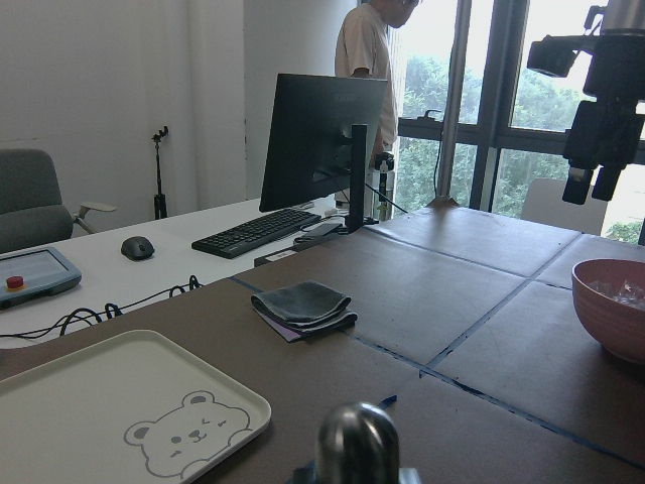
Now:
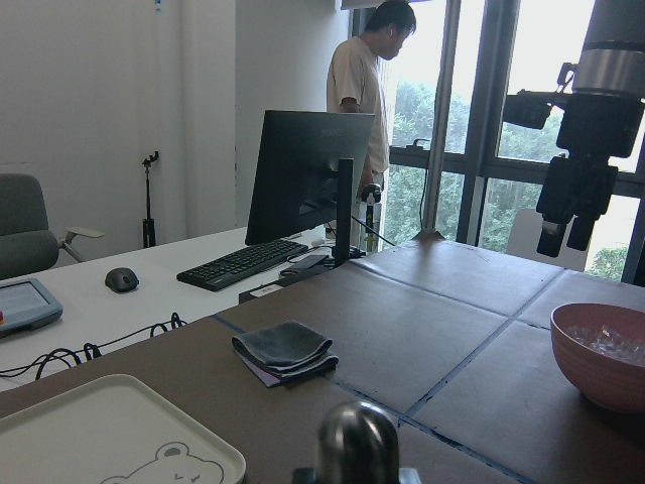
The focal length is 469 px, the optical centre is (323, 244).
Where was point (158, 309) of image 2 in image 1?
[175, 274]
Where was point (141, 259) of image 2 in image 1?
[156, 229]
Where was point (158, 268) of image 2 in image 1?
[173, 237]
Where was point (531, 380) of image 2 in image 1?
[551, 335]
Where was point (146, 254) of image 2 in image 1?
[160, 224]
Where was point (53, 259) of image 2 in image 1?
[68, 233]
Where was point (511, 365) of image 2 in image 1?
[530, 321]
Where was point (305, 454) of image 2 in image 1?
[329, 402]
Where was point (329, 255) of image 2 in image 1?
[342, 224]
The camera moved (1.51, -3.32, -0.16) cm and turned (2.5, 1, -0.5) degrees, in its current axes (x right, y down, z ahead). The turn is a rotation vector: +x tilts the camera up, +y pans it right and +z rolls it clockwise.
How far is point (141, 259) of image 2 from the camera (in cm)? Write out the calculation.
Same point in image 1: (156, 229)
Lens distortion: small
Without the rotation = (156, 229) rotated by (-2.5, -1, 0.5) degrees = (147, 248)
Parallax in y = 248 - 259 = -11 px
Pixels from centre = 248 - 244 = 4 px
Depth = (focal length * move down - pixels from centre * move ahead) / parallax = (469 * (-3.32) - 4 * (-0.16)) / (-11) = (-1557.08 - (-0.64)) / (-11) = -1556.44 / (-11) = 141.5 cm
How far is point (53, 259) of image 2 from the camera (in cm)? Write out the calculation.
Same point in image 1: (68, 233)
Lens distortion: small
Without the rotation = (68, 233) rotated by (-2.5, -1, 0.5) degrees = (57, 251)
Parallax in y = 251 - 259 = -8 px, too small to triangulate
Estimated depth: about 210.7 cm
